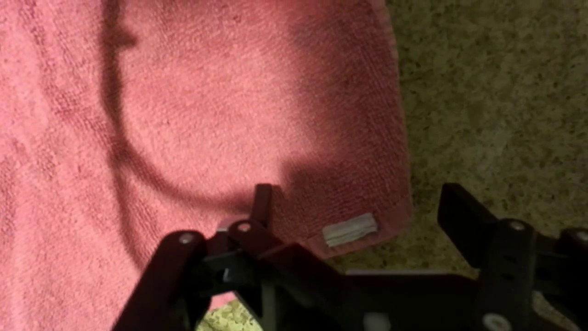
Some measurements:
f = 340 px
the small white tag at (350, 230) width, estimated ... 10 millimeters.
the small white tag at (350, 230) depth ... 158 millimeters.
